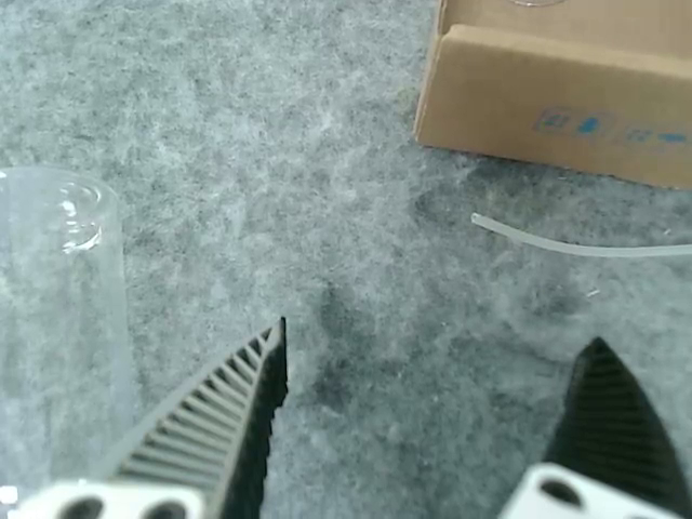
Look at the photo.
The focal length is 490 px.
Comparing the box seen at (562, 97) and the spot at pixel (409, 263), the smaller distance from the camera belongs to the box seen at (562, 97).
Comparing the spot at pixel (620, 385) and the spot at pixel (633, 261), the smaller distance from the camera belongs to the spot at pixel (620, 385).
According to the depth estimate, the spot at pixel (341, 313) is 147 mm from the camera.
